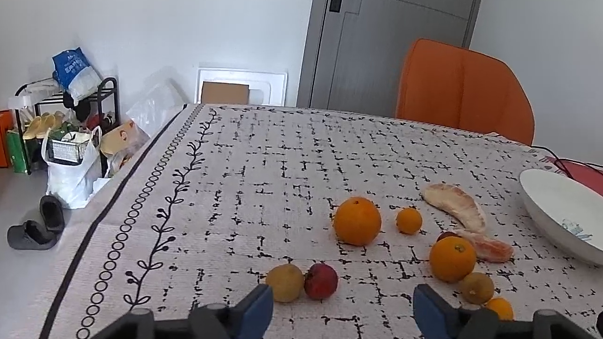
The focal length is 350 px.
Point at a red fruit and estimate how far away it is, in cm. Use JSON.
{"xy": [321, 281], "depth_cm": 23.8}
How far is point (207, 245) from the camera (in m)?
0.26
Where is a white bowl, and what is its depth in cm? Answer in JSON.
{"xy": [580, 222], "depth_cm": 41.5}
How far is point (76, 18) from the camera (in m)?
1.22
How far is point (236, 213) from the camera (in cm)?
30.4
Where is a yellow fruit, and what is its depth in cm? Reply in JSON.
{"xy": [450, 256], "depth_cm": 27.1}
